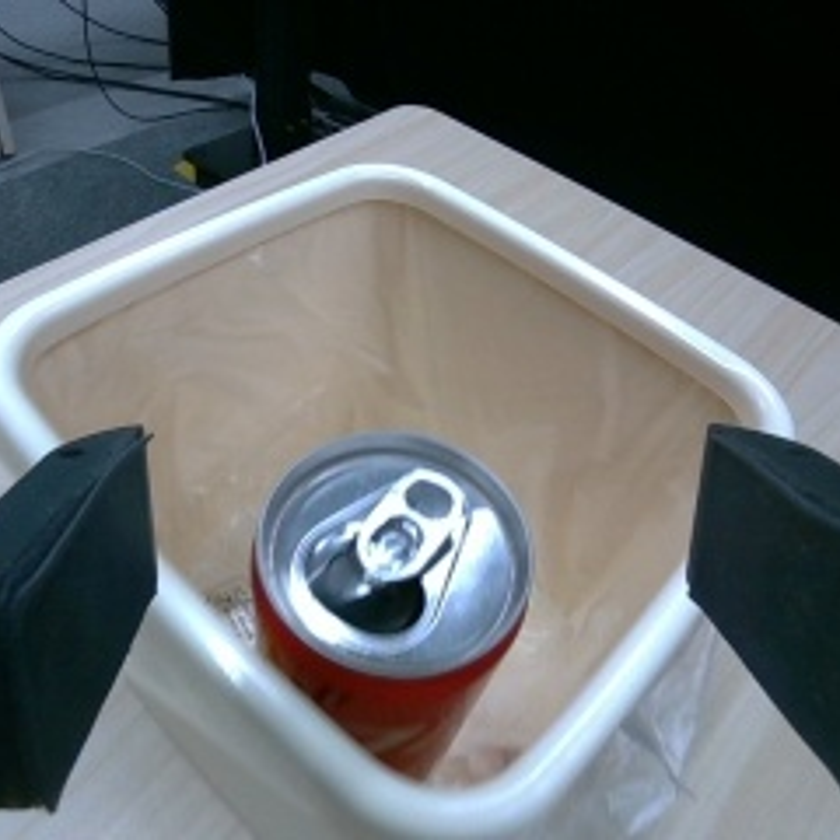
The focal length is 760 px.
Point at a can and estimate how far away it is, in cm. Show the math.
Location: (390, 579)
Endpoints: (266, 511), (501, 655)
Size in the image = sqrt((501 - 266)^2 + (655 - 511)^2) = 276 px
Real size: about 5.2 cm
Distance from the camera = focal length * real size / size in the image = 760 * 5.2 / 276 = 14.3 cm
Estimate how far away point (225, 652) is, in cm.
13.4
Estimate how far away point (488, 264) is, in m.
0.242
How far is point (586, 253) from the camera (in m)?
0.479
